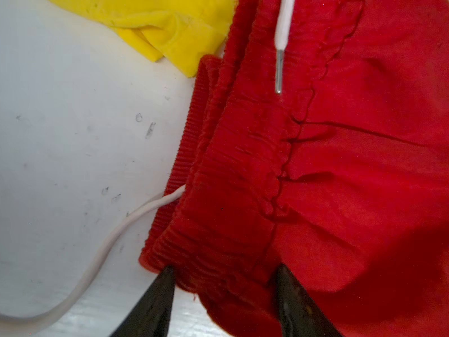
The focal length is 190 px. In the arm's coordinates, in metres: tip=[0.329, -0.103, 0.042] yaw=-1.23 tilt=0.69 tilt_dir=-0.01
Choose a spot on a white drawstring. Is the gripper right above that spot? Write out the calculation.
White drawstring: pixel (44, 321)
Where the gripper would land: (208, 255)
Offset right in the picture ≈ -0.087 m
Offset up in the picture ≈ -0.025 m
Picture right, in the arm's axes = (cos(yaw), sin(yaw)) = (cos(-1.23), sin(-1.23)) = (0.334, -0.942)
Picture up, in the arm's axes = (-sin(yaw), cos(yaw)) = (0.942, 0.334)
Move = offset right × picture right + offset up × picture up = -0.087 × (0.334, -0.942) + (-0.025) × (0.942, 0.334) = (-0.053, 0.074) m
Target = tip + move = (0.329, -0.103) + (-0.053, 0.074) = (0.276, -0.029) m
Length of the move = √((-0.053)² + 0.074²) = 0.091 m
Lined up (within 0.02 m)? 0.091 ≥ 0.02, so no
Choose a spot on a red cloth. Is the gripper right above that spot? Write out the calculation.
Red cloth: pixel (338, 178)
Where the gripper would land: (208, 255)
Offset right in the picture ≈ 0.073 m
Offset up in the picture ≈ 0.046 m
Picture right, in the arm's axes = (cos(yaw), sin(yaw)) = (cos(-1.23), sin(-1.23)) = (0.334, -0.942)
Picture up, in the arm's axes = (-sin(yaw), cos(yaw)) = (0.942, 0.334)
Move = offset right × picture right + offset up × picture up = 0.073 × (0.334, -0.942) + 0.046 × (0.942, 0.334) = (0.068, -0.053) m
Target = tip + move = (0.329, -0.103) + (0.068, -0.053) = (0.397, -0.156) m
Length of the move = √(0.068² + (-0.053)²) = 0.086 m
Lined up (within 0.02 m)? 0.086 ≥ 0.02, so no
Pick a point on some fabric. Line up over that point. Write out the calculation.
Fabric: pixel (179, 31)
Where the gripper would land: (208, 255)
Offset right in the picture ≈ -0.026 m
Offset up in the picture ≈ 0.127 m
Picture right, in the arm's axes = (cos(yaw), sin(yaw)) = (cos(-1.23), sin(-1.23)) = (0.334, -0.942)
Picture up, in the arm's axes = (-sin(yaw), cos(yaw)) = (0.942, 0.334)
Move = offset right × picture right + offset up × picture up = -0.026 × (0.334, -0.942) + 0.127 × (0.942, 0.334) = (0.111, 0.067) m
Target = tip + move = (0.329, -0.103) + (0.111, 0.067) = (0.440, -0.036) m
Length of the move = √(0.111² + 0.067²) = 0.130 m
Lined up to begin with (within 0.02 m)? 0.130 ≥ 0.02, so no
